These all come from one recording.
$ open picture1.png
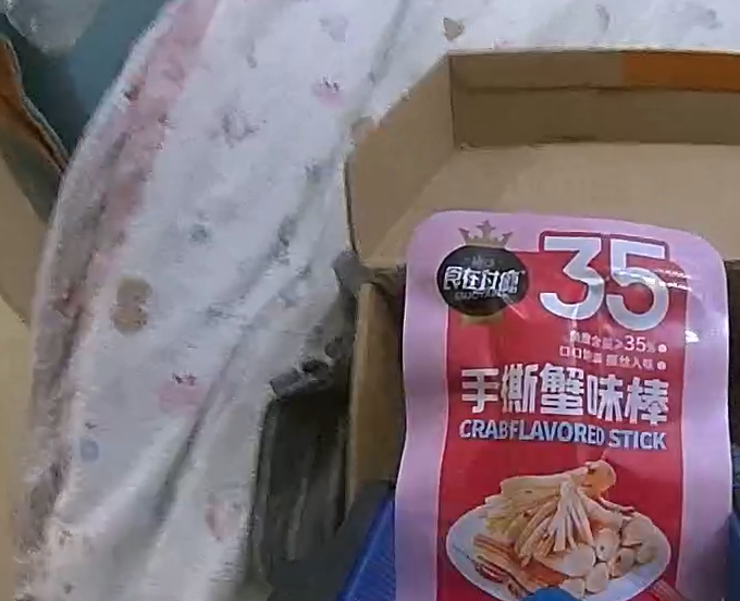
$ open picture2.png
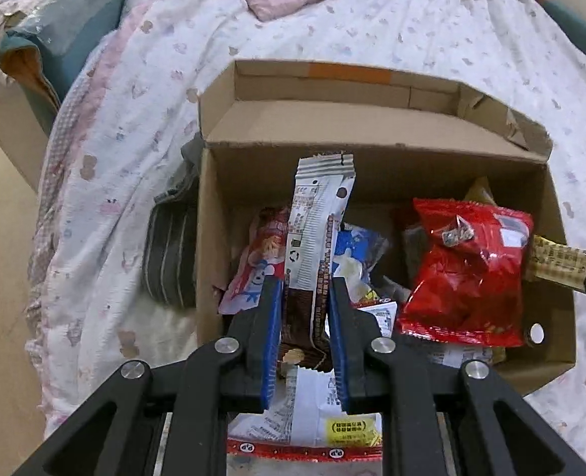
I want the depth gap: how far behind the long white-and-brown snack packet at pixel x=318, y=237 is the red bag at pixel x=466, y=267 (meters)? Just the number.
0.059
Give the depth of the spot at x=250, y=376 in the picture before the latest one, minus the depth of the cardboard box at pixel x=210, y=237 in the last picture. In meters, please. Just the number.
0.148
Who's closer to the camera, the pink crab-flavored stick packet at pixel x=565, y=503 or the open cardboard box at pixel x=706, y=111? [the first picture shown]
pink crab-flavored stick packet
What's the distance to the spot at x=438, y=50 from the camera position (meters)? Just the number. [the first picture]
0.460
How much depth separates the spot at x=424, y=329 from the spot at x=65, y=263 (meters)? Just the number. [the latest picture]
0.069
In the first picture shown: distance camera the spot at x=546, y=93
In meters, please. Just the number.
0.309
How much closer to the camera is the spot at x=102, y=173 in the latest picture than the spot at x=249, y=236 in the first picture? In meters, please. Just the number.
0.081
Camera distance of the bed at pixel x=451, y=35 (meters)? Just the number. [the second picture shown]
0.515
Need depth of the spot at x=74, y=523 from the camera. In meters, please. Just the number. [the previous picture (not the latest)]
0.296
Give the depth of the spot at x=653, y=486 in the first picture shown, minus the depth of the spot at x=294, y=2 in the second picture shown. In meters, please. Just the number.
-0.451
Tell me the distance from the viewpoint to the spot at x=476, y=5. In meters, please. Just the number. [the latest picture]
0.672
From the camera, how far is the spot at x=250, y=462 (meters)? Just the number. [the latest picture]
0.195
